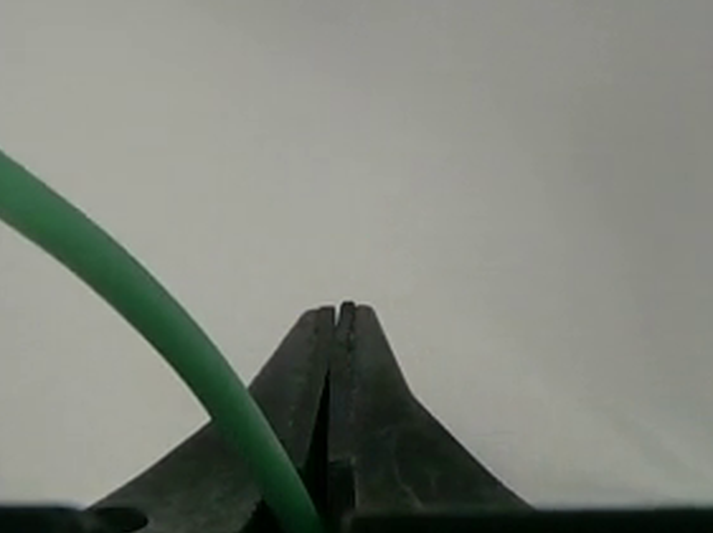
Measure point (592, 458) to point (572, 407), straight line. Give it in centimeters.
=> 1.2 centimeters.
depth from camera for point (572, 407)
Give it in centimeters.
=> 23.9 centimeters.
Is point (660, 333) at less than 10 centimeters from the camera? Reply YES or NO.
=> NO.
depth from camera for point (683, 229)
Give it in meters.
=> 0.232 meters.
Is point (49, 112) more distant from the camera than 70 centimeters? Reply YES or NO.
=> NO.
